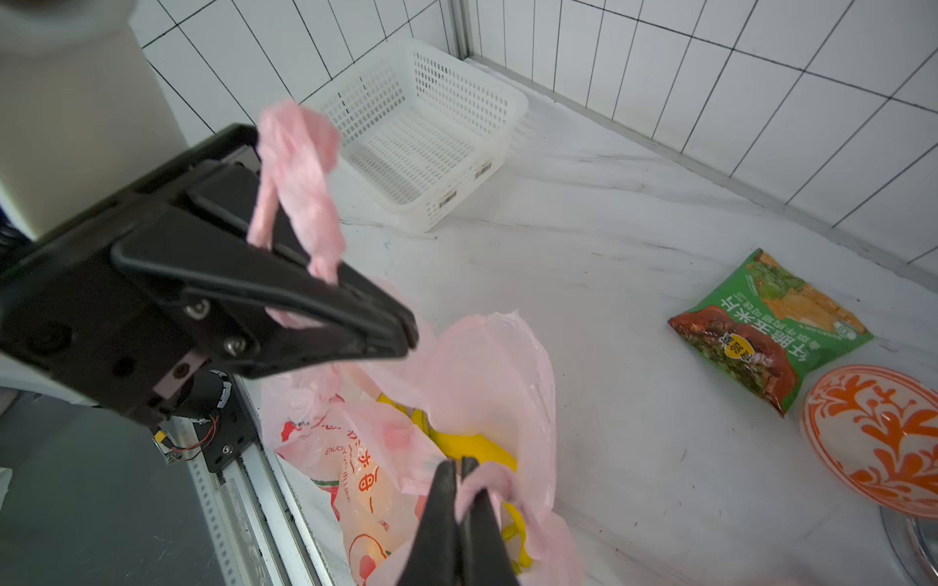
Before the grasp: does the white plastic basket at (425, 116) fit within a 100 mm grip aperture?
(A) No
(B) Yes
A
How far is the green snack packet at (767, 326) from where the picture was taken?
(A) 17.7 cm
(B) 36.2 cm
B
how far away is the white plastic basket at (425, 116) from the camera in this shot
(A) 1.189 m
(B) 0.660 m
B
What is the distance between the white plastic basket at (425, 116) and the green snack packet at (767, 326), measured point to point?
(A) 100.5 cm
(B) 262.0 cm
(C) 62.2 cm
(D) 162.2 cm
C
